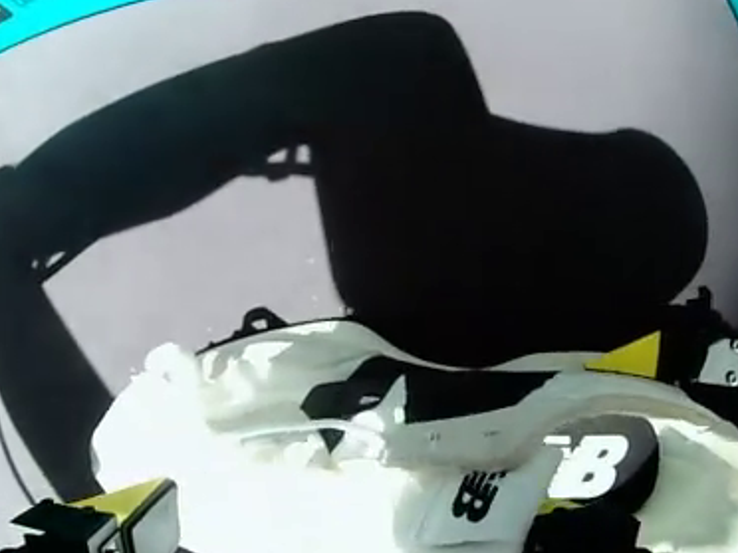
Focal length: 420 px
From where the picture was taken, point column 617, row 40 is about 8.5 inches away.
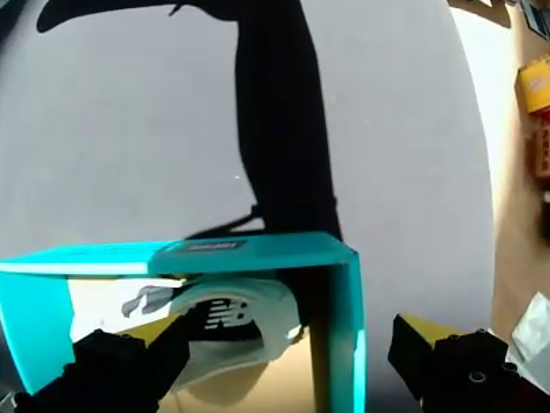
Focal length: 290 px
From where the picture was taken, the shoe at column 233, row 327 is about 10.6 inches away.
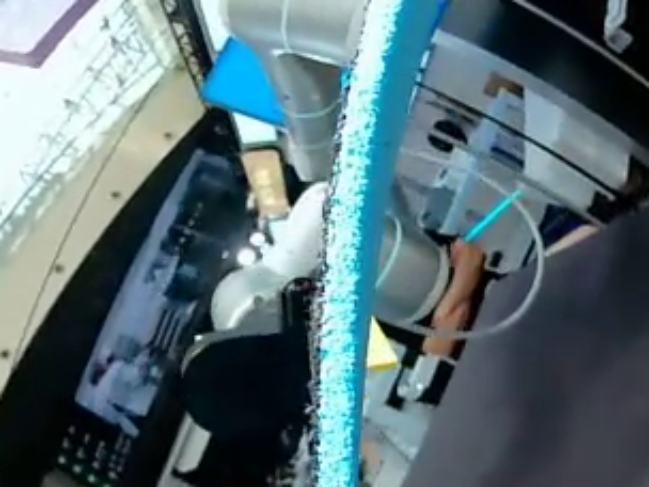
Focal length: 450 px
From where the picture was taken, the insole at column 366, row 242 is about 2.5 inches away.
